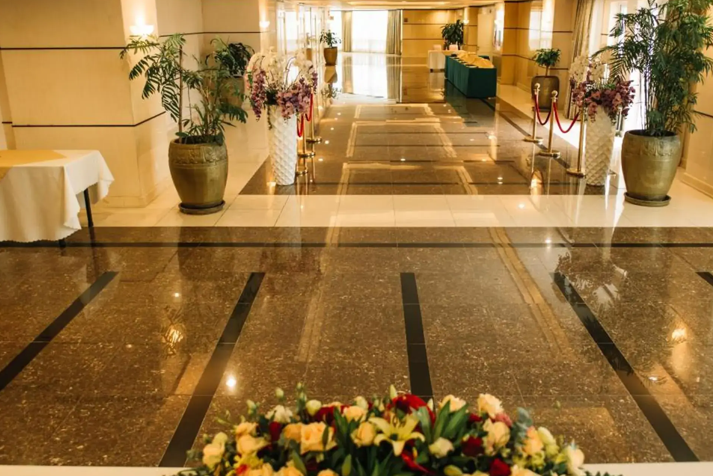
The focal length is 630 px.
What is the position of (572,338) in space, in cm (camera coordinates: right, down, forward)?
(148, 68, 429)

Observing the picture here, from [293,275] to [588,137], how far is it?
448 cm

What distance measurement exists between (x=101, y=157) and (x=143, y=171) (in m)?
0.84

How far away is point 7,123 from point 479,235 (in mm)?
5471

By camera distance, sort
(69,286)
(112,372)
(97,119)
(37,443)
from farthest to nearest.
(97,119)
(69,286)
(112,372)
(37,443)

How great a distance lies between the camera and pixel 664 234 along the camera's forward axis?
6255 mm

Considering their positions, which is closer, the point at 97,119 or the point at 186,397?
the point at 186,397

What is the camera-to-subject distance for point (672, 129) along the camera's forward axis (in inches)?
288

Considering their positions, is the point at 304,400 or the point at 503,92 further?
the point at 503,92

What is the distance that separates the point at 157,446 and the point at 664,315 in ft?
11.8

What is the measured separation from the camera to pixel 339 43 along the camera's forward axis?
32601mm

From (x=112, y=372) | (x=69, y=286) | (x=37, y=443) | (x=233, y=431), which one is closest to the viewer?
(x=233, y=431)

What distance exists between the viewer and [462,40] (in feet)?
84.8

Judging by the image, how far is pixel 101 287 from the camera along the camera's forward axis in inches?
204

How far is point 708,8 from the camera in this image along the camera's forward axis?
7196 millimetres

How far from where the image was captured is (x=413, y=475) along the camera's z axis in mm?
1370

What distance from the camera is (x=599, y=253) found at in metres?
5.77

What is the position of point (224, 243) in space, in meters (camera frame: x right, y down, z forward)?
(-1.28, 0.04, 6.17)

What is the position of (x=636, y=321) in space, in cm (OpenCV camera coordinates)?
(202, 60, 452)

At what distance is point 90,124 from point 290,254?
2.99 m

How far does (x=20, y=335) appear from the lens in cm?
445

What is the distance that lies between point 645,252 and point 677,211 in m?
1.59

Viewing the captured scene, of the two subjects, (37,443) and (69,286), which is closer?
(37,443)
